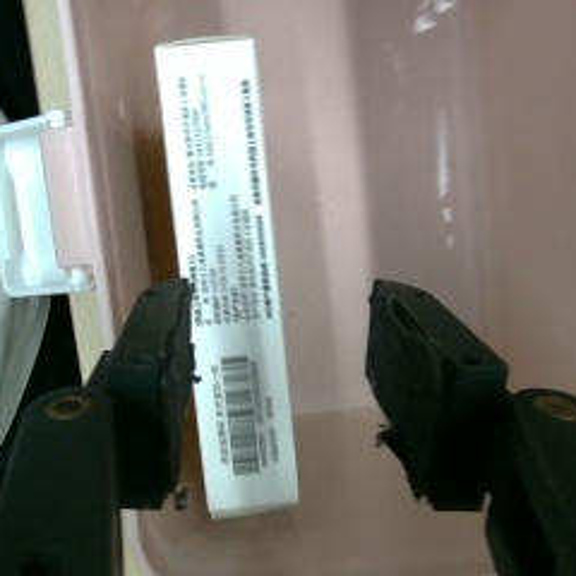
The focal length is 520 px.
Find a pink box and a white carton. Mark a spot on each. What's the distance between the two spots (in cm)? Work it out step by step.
Pink box: at (505, 181), depth ≈ 23.4 cm
White carton: at (226, 241), depth ≈ 14.8 cm
Difference across the image ≈ 12.9 cm
Depth difference = 23.4 − 14.8 = 8.6 cm
Straight-line distance = √(difference across the image² + depth difference²) = √(12.9² + 8.6²) = 15.5 cm
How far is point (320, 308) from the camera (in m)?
0.246
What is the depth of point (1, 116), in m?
0.268
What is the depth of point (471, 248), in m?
0.246
